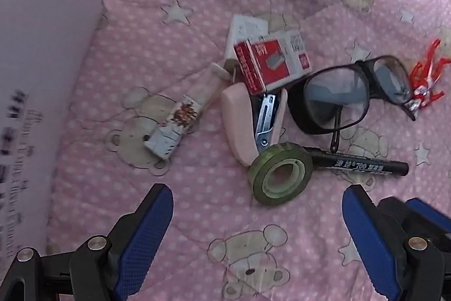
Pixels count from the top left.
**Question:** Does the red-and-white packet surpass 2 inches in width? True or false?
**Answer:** False.

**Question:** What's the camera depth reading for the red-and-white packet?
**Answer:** About 7 inches from the camera.

